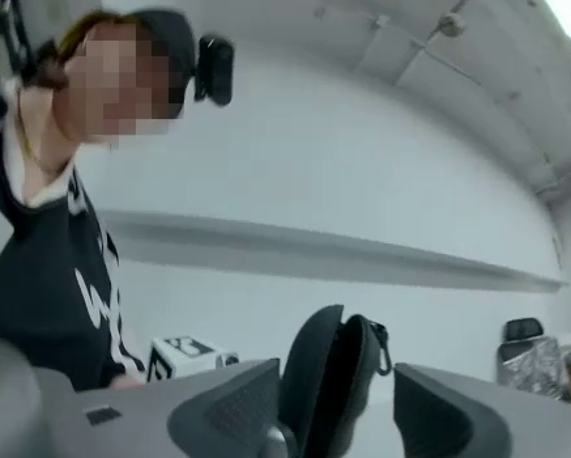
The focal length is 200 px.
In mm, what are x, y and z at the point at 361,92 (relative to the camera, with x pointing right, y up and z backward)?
(497, 1040, -1294)

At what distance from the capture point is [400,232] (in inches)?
31.95

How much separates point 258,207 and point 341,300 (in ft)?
1.712

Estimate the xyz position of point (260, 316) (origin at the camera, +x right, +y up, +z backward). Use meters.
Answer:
(-0.109, -0.337, -0.745)

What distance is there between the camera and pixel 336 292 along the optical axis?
812 mm

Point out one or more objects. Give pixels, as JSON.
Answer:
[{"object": "case", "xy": [326, 387]}]

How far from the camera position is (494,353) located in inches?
28.24

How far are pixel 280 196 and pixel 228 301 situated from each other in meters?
0.459

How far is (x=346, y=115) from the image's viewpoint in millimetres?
1119

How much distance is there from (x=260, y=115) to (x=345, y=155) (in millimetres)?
474

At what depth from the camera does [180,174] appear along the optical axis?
2.617 feet

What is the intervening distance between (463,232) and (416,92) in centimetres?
147.5

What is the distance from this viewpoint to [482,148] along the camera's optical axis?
4.965ft

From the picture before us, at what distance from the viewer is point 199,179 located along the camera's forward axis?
2.609 feet

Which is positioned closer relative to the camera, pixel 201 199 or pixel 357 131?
pixel 201 199

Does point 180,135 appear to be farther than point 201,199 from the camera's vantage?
Yes

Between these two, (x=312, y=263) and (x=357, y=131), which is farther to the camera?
(x=357, y=131)

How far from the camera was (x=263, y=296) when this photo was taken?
779mm
